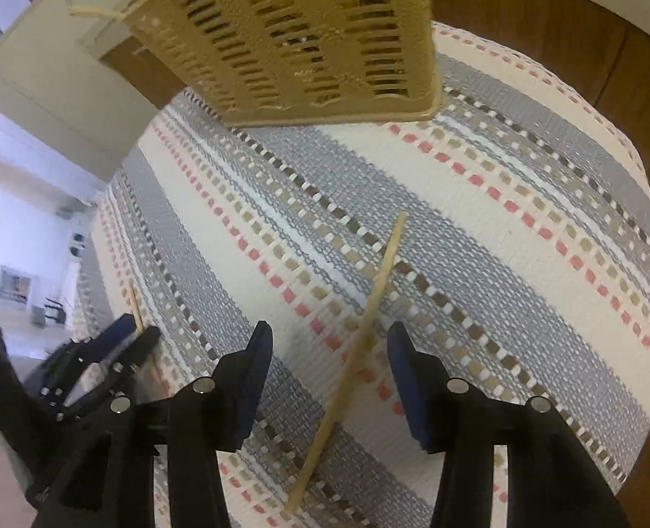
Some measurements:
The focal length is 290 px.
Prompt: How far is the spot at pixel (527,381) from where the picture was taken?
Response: Around 11.8 centimeters.

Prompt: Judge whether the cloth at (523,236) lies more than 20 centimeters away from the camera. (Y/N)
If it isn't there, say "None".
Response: N

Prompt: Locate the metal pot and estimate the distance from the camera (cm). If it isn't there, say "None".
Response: None

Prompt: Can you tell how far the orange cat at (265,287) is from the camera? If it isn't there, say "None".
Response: None

